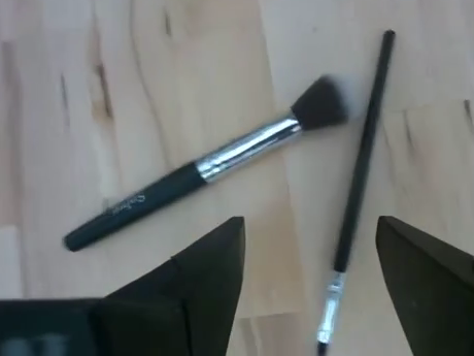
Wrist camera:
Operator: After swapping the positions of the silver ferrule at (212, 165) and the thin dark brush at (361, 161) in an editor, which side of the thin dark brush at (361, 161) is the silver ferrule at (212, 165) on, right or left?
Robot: right
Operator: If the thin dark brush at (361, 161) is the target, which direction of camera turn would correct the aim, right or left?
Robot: right
